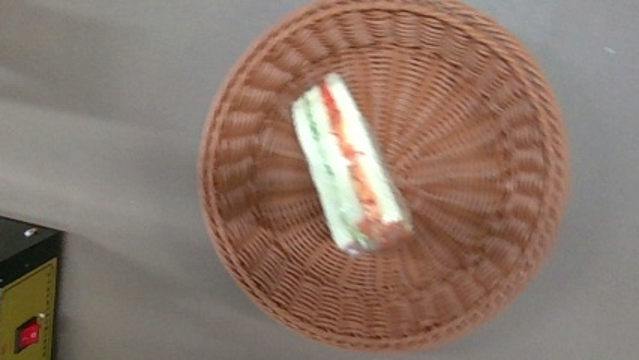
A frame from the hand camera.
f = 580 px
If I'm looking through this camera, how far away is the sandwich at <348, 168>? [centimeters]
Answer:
42.4 centimeters
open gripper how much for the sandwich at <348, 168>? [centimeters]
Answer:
5.2 centimeters
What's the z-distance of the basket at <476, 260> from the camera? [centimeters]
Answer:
51.2 centimeters
